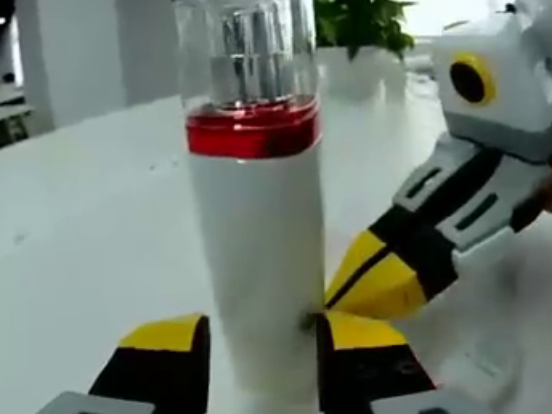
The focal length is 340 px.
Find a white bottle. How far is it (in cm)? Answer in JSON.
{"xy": [249, 98], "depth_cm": 8.6}
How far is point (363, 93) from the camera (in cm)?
82.0
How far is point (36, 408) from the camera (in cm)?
11.4
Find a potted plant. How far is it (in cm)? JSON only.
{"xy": [363, 44], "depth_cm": 79.9}
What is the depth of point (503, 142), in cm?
14.1
